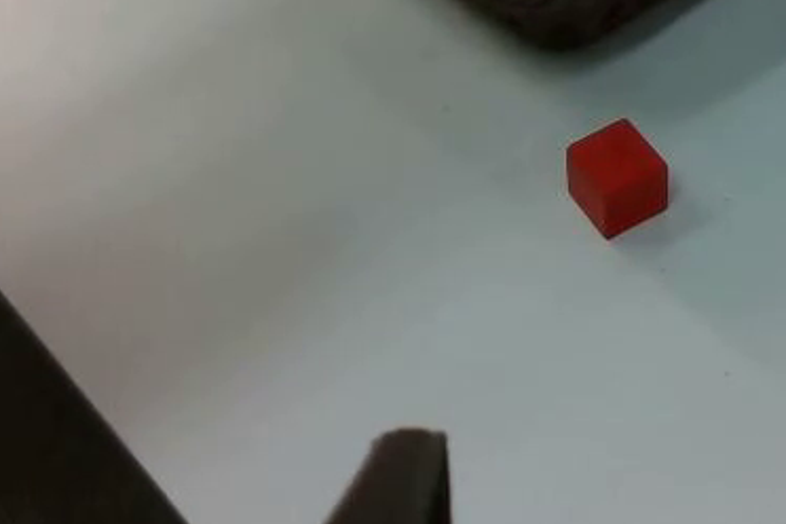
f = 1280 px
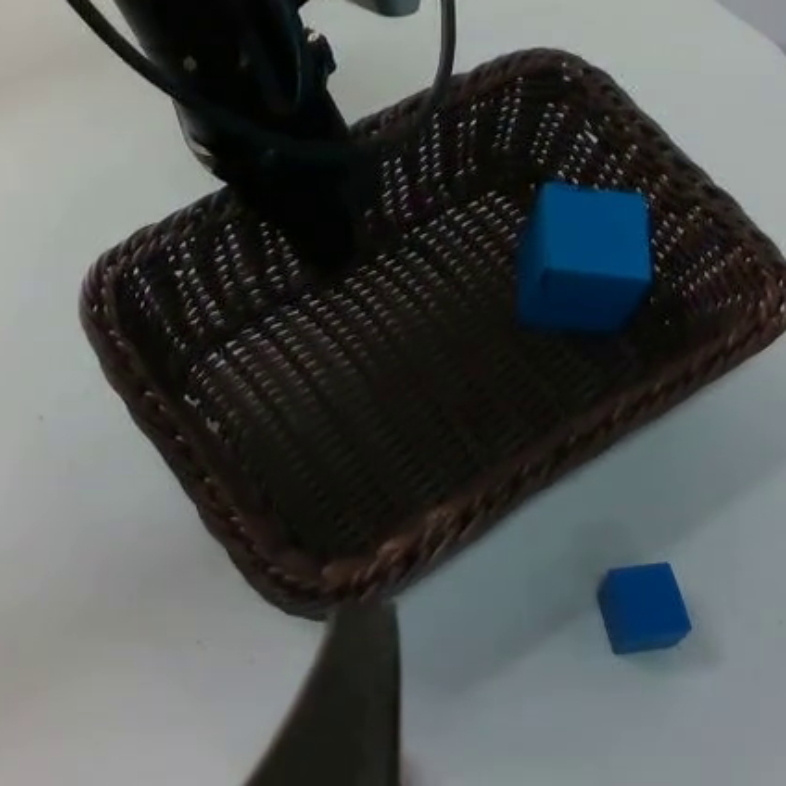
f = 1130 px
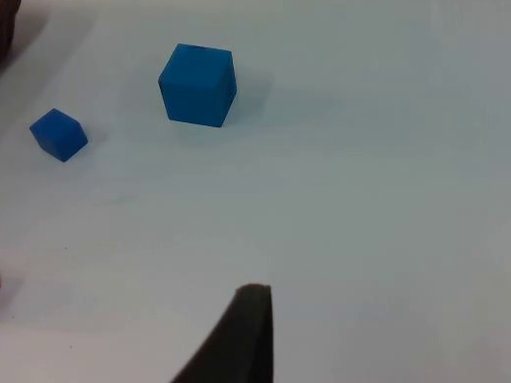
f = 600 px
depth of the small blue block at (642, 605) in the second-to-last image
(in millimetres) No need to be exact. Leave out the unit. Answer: 480
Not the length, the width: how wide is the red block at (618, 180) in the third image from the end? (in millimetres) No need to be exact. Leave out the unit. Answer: 38
